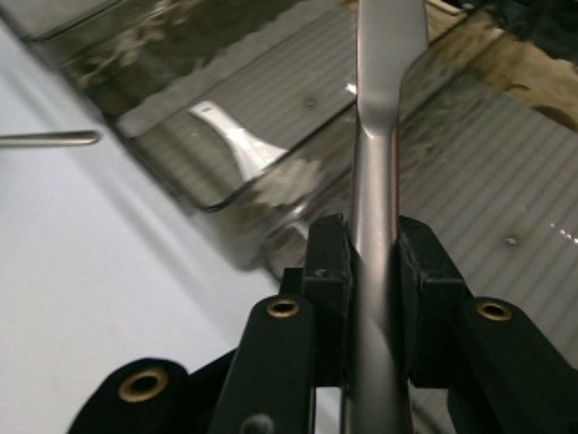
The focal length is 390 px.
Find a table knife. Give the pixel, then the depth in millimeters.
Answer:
[385,109], 132 millimeters

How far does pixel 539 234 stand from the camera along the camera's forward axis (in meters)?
0.231

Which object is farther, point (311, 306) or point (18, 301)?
point (18, 301)

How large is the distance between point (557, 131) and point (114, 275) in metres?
0.319

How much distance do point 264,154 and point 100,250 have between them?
0.124m

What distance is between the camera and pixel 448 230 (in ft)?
0.786

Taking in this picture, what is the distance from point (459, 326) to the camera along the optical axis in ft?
0.214

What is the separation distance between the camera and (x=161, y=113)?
0.322 m

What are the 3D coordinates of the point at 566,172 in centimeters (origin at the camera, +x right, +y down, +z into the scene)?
(18.9, -3.0, 24.9)

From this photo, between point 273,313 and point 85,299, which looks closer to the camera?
point 273,313

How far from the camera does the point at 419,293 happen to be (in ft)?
0.235

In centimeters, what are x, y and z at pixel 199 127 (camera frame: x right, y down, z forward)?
(-6.8, -6.9, 30.9)

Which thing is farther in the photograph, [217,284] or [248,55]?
[248,55]

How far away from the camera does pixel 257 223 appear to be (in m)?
0.210

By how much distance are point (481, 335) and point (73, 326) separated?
0.246 m

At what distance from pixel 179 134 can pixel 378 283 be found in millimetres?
255

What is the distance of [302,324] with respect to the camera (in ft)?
0.216

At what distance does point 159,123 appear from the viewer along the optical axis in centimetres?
31.6
